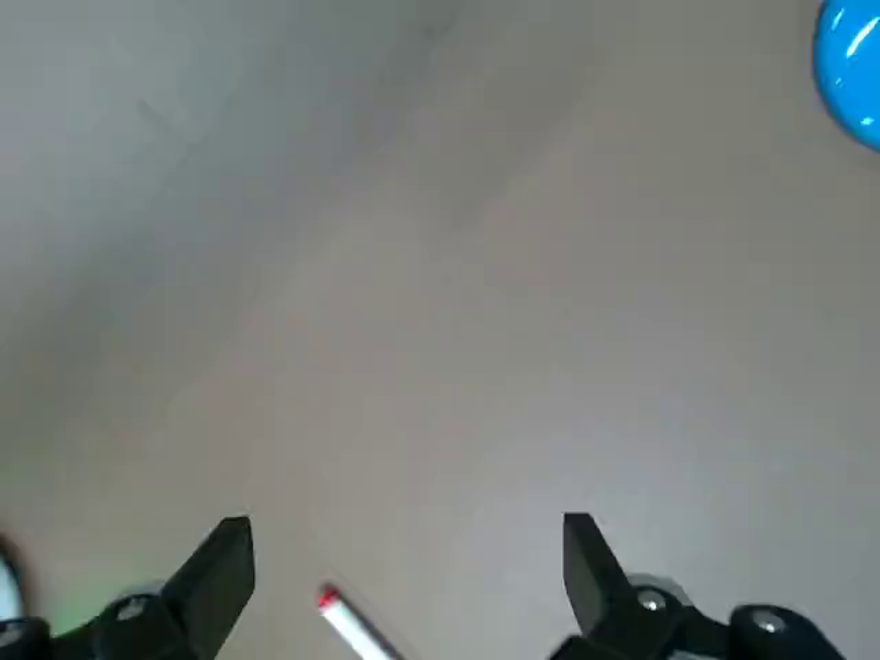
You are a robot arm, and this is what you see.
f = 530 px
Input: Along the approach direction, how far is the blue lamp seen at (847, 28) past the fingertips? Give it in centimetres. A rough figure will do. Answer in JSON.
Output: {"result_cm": 18}
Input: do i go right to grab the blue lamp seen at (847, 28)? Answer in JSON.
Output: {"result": true}
